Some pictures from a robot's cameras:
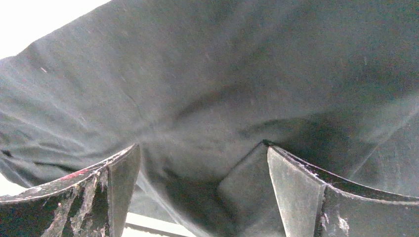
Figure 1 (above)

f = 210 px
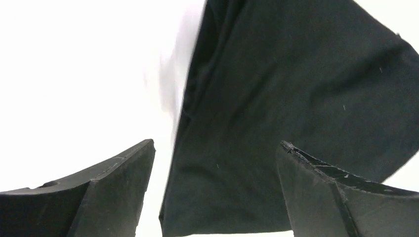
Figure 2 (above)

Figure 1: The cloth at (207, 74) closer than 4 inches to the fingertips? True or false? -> True.
